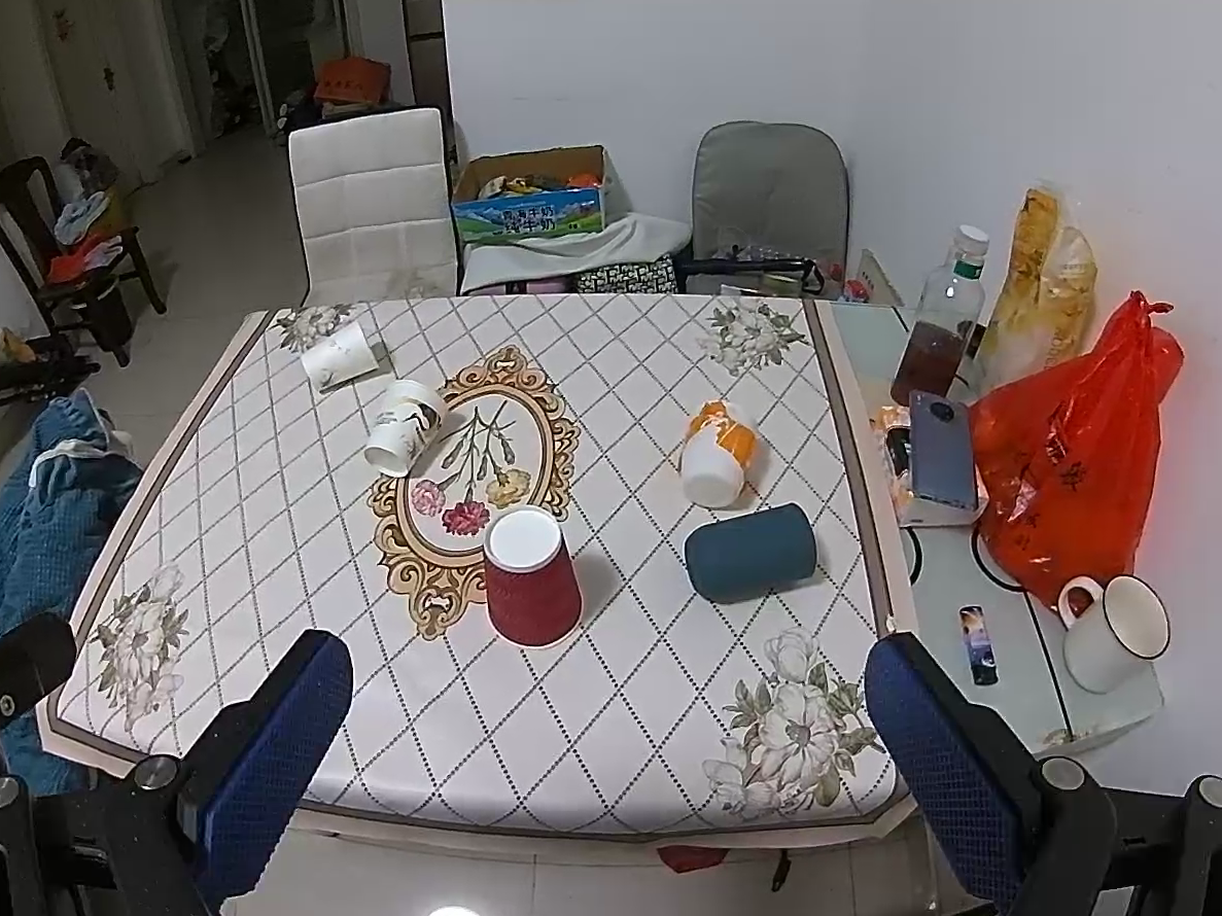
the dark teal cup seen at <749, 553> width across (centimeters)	7.7
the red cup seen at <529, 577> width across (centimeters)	7.5
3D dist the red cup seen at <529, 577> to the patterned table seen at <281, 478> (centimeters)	38.5
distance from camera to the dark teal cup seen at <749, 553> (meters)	0.541
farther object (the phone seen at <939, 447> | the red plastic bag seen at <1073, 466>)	phone
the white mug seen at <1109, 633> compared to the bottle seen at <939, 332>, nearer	white mug
